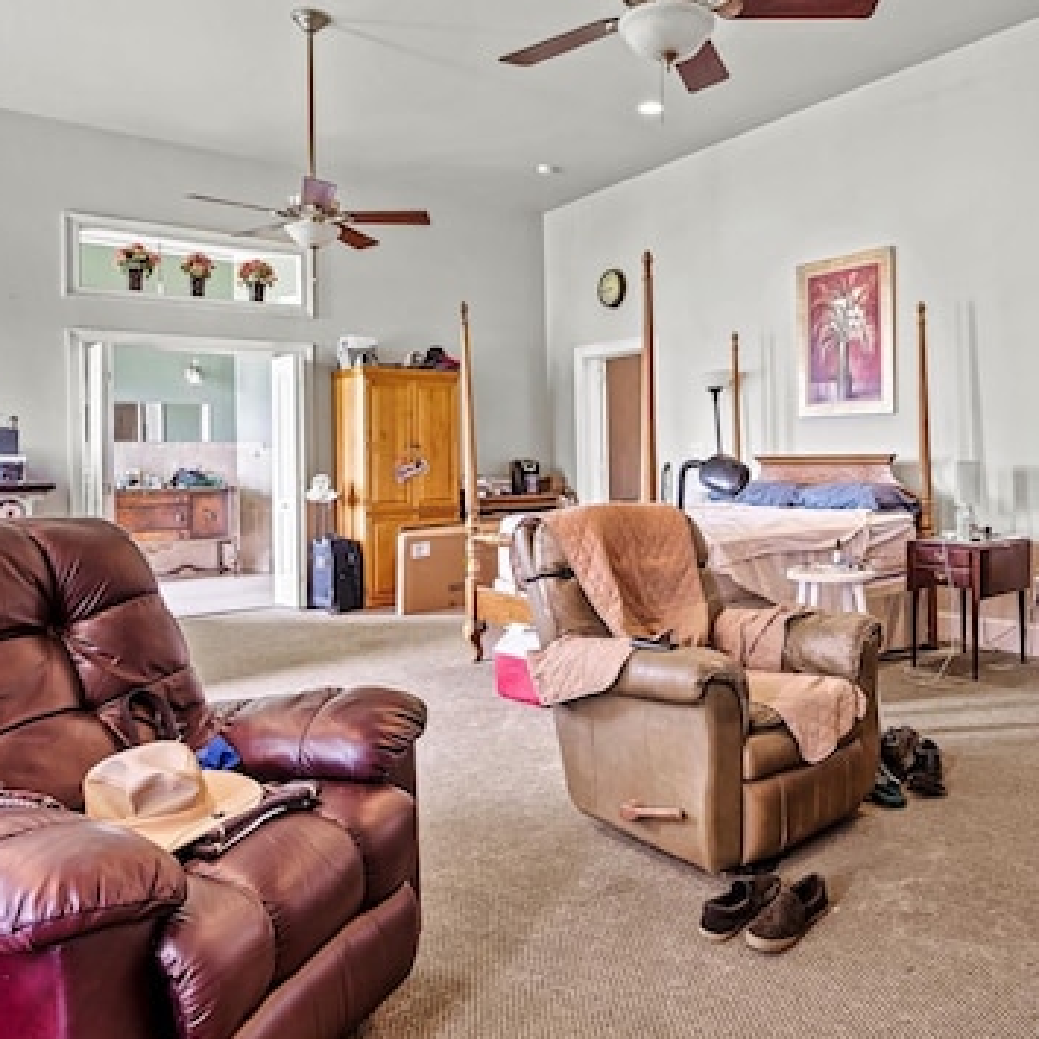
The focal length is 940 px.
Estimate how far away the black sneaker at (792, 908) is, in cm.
225.2
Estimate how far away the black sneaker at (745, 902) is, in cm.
229.7
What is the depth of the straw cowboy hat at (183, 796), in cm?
176.1
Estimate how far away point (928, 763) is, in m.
3.232
